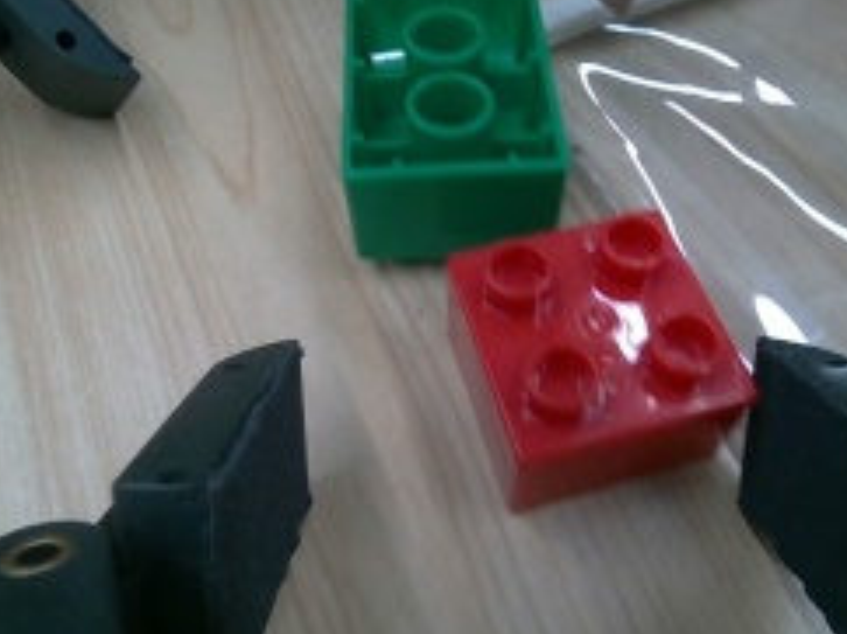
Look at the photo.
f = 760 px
The way the green brick near (x=453, y=106) must go, vertically in the frame, to land at the red brick near (x=596, y=348) is down.
Horizontal move in the image needed to bring the green brick near (x=453, y=106) to the red brick near (x=596, y=348): right.
